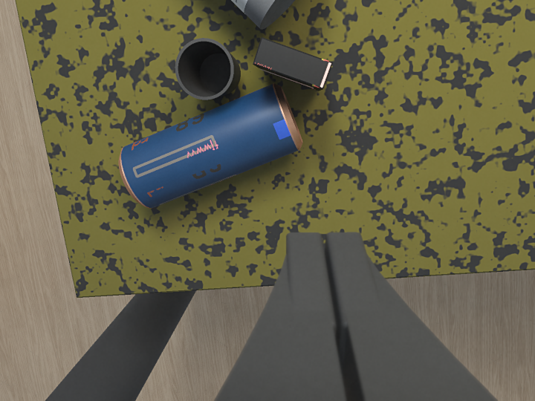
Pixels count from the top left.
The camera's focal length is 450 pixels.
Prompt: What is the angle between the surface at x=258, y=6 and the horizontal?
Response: 48 degrees.

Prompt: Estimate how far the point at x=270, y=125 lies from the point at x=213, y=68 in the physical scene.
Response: 0.08 metres.

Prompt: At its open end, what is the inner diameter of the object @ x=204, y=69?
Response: 0.04 metres.

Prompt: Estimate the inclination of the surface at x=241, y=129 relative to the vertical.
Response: 80 degrees.

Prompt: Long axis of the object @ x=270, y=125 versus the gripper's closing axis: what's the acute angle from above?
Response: 22 degrees.

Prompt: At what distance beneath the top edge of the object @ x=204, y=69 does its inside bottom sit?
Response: 0.05 metres.

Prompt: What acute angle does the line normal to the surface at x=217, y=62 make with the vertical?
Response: 0 degrees.

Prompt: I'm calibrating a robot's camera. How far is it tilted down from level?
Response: 76 degrees.

